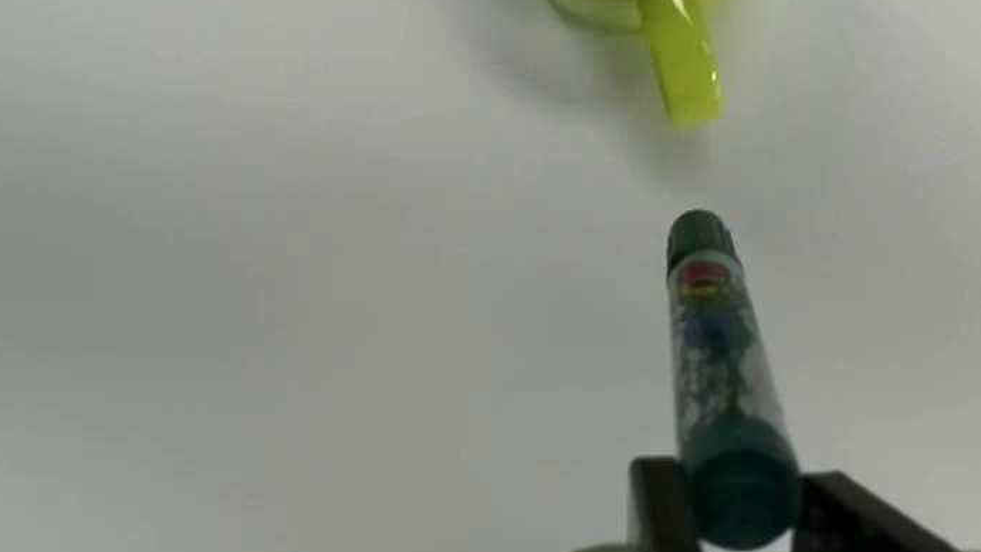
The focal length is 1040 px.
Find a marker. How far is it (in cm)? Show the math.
Location: (723, 354)
Edge pixels: (674, 394), (770, 367)
Apparent span = sqrt((770 - 674)^2 + (394 - 367)^2) = 100 px
True span ≈ 1.8 cm
Depth = focal length * true span / apparent span = 1040 * 1.8 / 100 = 18.7 cm
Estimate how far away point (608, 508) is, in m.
0.397
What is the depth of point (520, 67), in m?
0.371
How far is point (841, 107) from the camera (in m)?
0.360
